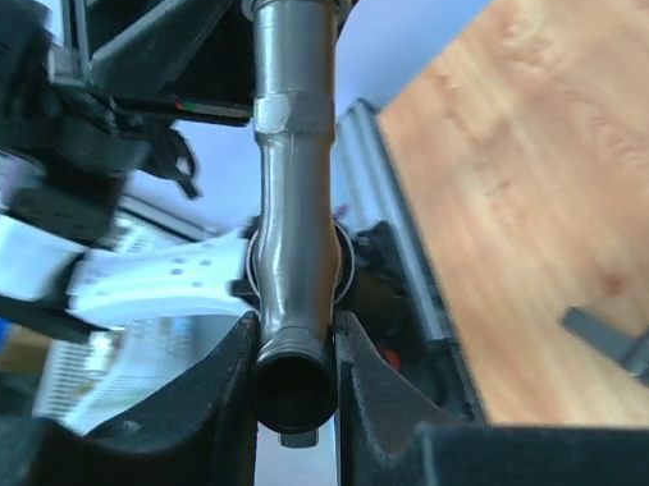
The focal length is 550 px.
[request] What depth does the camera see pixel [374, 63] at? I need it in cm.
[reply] 65.6 cm.
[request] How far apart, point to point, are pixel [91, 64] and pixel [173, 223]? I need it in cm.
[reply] 61.7 cm.
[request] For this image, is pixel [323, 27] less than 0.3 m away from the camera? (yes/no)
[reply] Yes.
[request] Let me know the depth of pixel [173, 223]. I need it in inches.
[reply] 29.8 in.
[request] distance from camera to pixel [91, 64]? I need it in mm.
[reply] 156 mm.
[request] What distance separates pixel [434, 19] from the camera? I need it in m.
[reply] 0.621 m.
